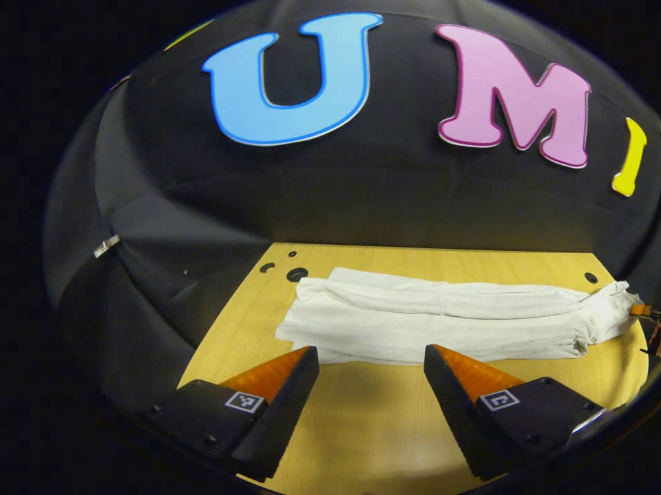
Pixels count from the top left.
(1) I'm trying to tell which is farther from the camera, the point at (498,155) or the point at (270,170).
Solution: point at (270,170)
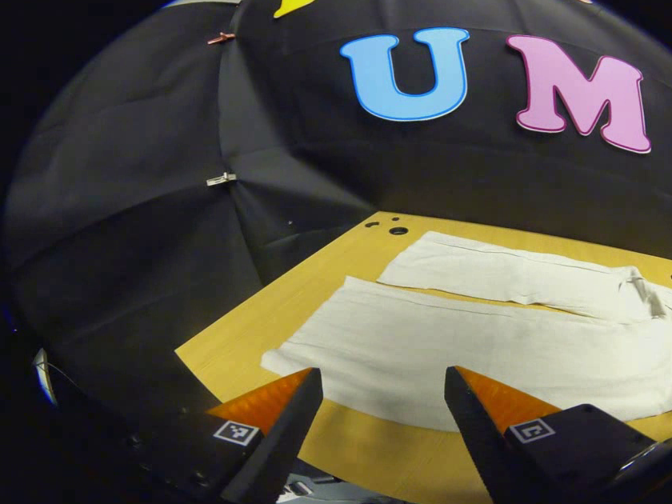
(2) I'm trying to tell which is farther from the camera, the point at (270,391) or the point at (593,237).
Solution: point at (593,237)
